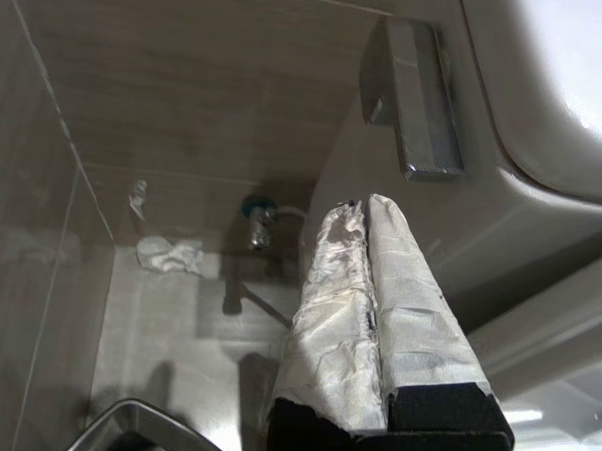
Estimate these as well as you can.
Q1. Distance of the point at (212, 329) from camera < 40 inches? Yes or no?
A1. yes

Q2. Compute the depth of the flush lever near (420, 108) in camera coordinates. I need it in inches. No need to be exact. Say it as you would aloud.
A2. seven inches

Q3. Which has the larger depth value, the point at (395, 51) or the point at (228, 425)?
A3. the point at (228, 425)

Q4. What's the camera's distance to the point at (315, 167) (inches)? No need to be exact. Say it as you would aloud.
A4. twenty-four inches

